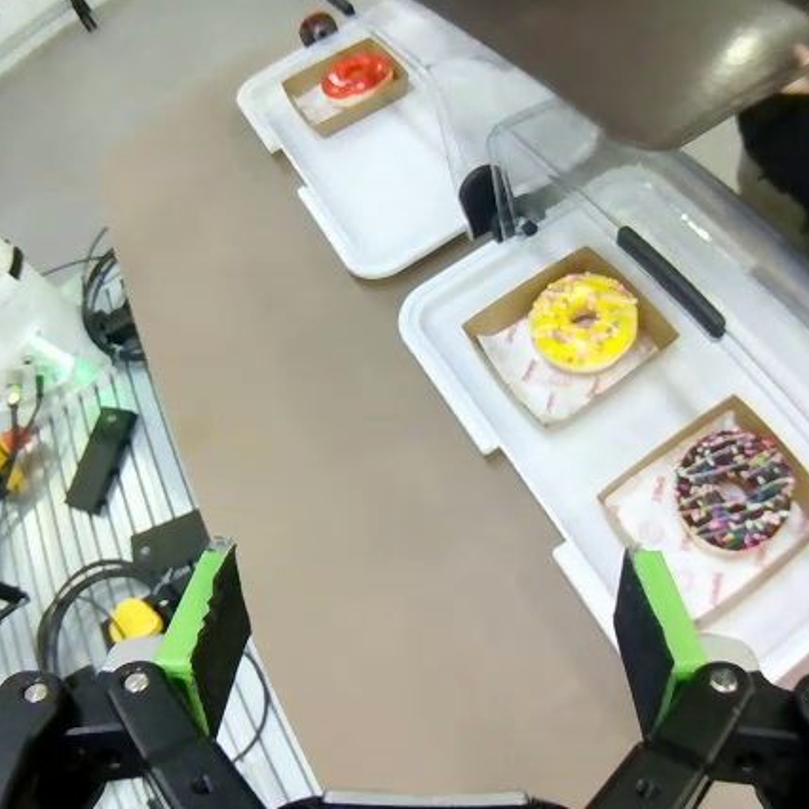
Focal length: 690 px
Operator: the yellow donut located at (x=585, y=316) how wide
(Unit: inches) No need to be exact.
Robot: 4 in.
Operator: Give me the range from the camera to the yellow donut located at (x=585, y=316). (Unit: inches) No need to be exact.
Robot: 23 in.
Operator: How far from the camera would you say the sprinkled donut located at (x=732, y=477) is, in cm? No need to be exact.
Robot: 47 cm.
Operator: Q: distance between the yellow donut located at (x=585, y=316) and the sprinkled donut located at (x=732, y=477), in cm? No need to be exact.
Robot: 19 cm.
